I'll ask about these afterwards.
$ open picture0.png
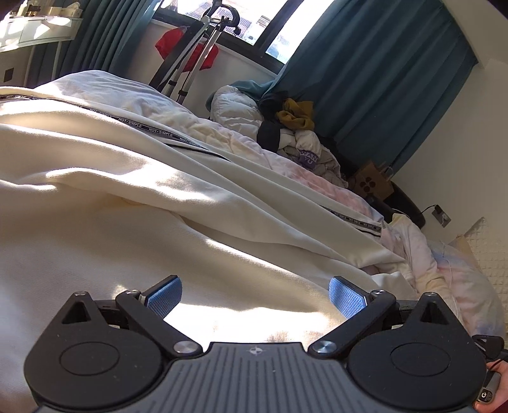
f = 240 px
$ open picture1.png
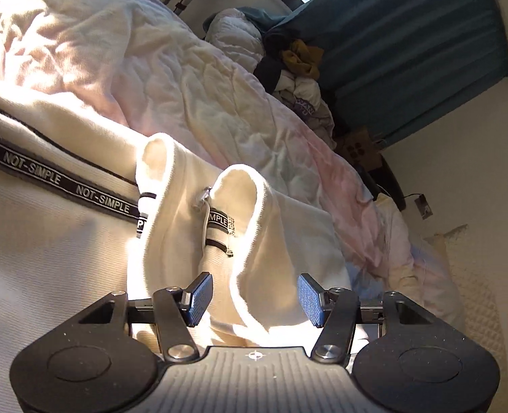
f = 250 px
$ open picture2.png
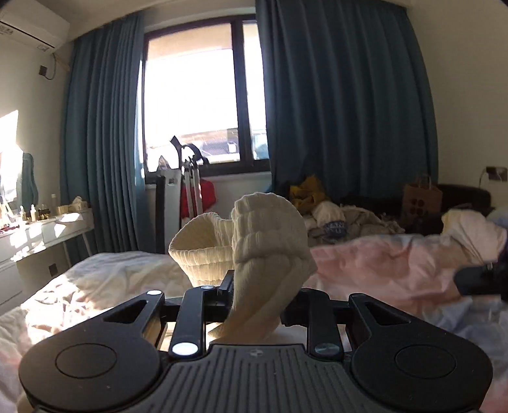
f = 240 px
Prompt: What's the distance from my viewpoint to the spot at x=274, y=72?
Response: 1.45 meters

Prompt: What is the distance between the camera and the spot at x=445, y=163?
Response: 1.45 meters

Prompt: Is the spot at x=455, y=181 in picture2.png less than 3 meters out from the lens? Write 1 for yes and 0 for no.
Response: 1

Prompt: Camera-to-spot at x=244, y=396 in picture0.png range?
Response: 0.04 meters

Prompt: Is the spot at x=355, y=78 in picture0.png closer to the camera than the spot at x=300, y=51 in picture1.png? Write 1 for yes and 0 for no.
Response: 0

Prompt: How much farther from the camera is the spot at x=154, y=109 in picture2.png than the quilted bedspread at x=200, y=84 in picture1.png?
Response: 1.41 meters

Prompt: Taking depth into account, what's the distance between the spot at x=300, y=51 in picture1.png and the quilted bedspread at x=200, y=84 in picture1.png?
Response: 0.95 meters

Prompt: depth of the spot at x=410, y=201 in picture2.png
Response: 1.37 meters

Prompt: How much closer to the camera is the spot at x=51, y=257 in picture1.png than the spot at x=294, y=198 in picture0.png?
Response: 0.26 meters

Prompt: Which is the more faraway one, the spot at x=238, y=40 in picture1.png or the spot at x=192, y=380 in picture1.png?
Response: the spot at x=238, y=40 in picture1.png

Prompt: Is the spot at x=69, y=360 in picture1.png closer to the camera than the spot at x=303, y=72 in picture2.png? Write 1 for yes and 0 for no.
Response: 1

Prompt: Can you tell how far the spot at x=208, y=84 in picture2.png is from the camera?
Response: 1.75 meters

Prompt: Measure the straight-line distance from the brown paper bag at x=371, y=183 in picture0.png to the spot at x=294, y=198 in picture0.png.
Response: 1.54 meters

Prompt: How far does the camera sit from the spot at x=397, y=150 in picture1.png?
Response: 1.88 meters

